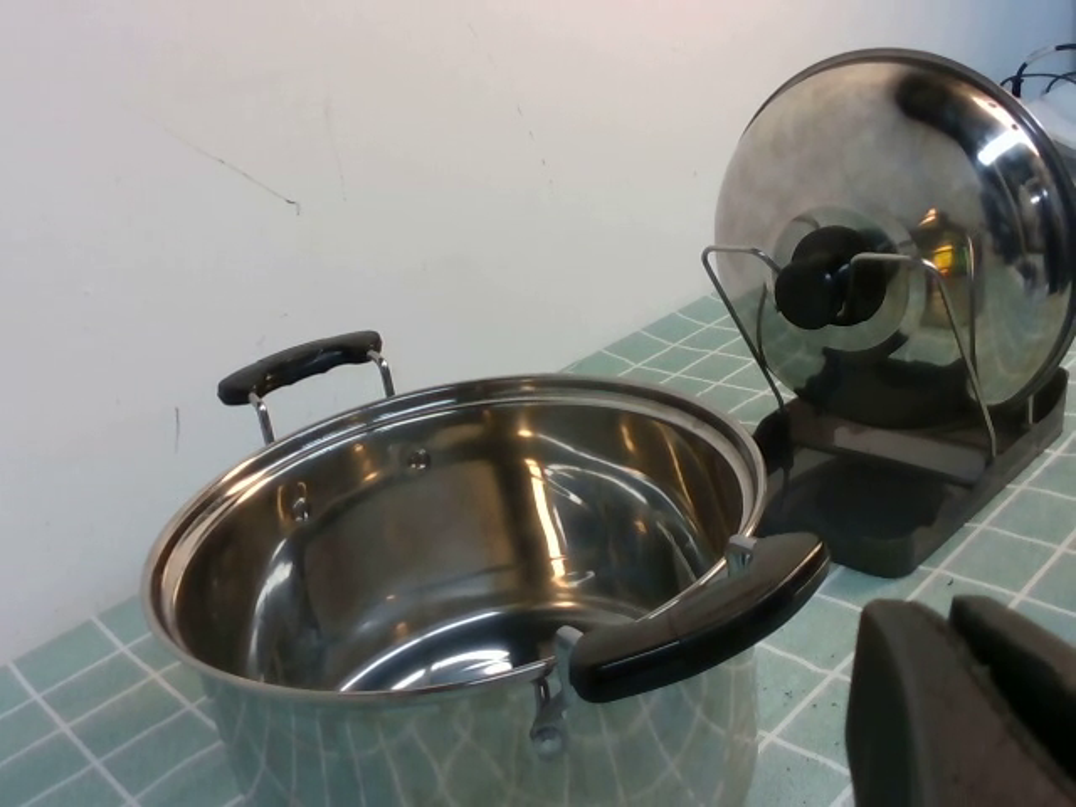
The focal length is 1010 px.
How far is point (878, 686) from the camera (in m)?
0.103
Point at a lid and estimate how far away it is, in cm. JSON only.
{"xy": [898, 152], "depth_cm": 51.9}
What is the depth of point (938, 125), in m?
0.508
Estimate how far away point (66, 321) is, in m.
0.564
